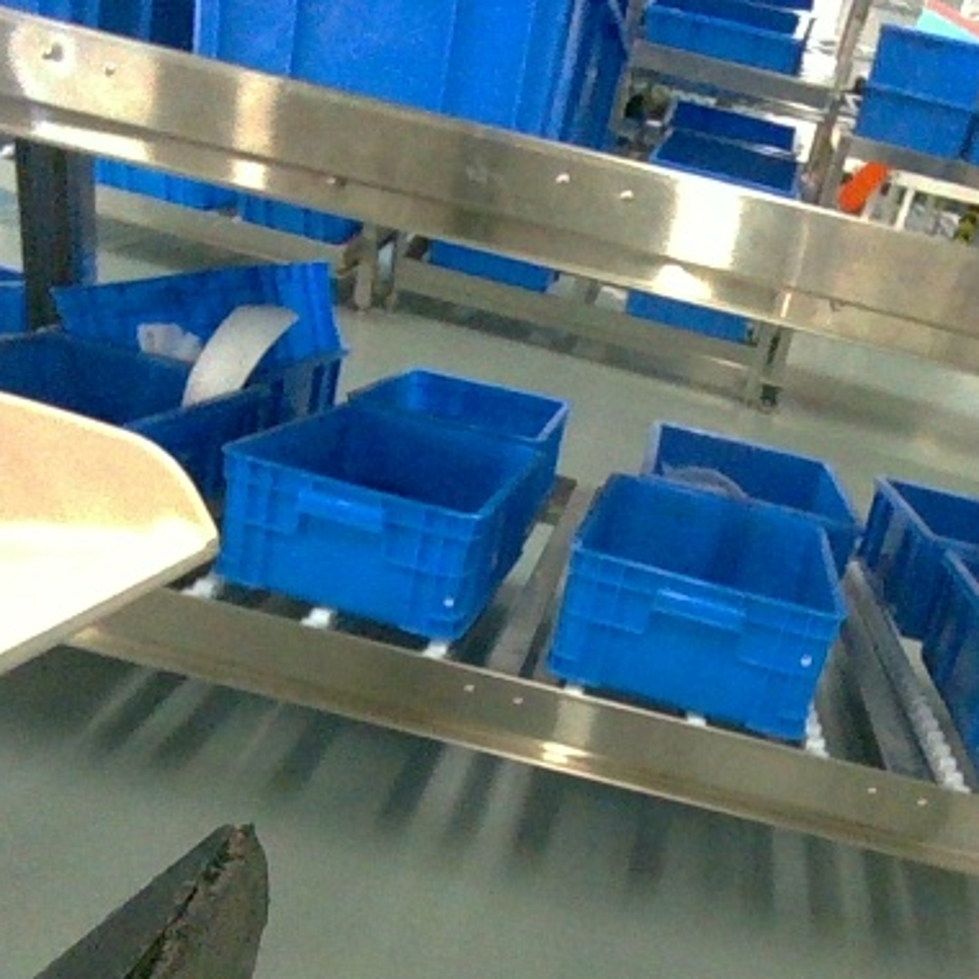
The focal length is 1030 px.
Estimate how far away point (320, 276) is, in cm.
183.5
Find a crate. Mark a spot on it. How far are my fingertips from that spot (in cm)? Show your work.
Where the fingertips would meet: at (674, 856), depth ~ 10.1 cm
Crate: at (702, 598), depth ~ 112.8 cm
Forward = object depth - fingertip depth = 112.8 - 10.1 = 102.7 cm
Right of the fingertips ~ 12.1 cm
Down from the fingertips ~ -4.9 cm
Distance = sqrt(forward**2 + right**2 + down**2) = sqrt(102.7**2 + 12.1**2 + (-4.9)**2) = 103.5 cm
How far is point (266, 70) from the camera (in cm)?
87.9
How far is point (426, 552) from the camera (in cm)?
118.0
